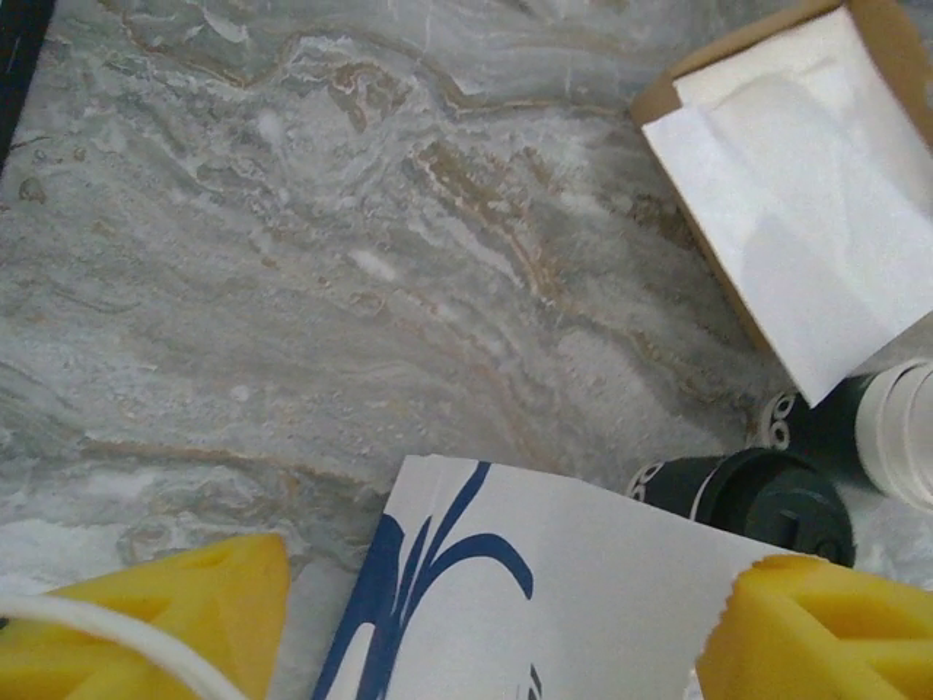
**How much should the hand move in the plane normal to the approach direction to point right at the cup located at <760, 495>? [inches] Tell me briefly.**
It's 5.4 in right and 4.5 in down.

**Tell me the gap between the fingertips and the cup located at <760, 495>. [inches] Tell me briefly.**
About 9.3 in.

